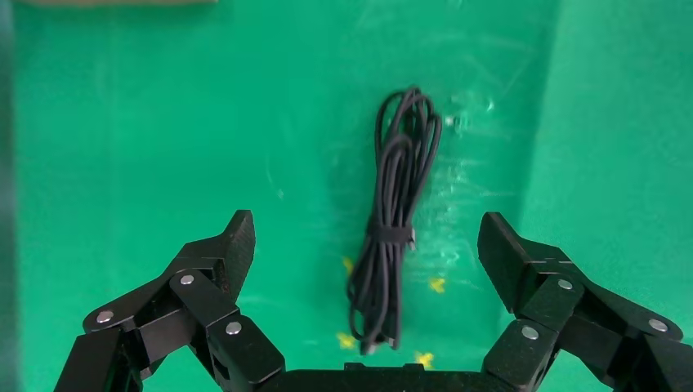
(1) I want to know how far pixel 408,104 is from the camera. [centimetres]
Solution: Looks like 23.6 centimetres.
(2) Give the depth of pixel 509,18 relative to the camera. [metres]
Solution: 0.227 metres or so.
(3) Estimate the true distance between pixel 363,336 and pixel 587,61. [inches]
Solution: My estimate is 9.5 inches.
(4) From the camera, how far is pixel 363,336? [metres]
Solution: I'd estimate 0.271 metres.
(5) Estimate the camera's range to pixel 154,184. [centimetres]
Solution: Maybe 29.8 centimetres.
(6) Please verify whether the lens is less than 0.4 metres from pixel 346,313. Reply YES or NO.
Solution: YES
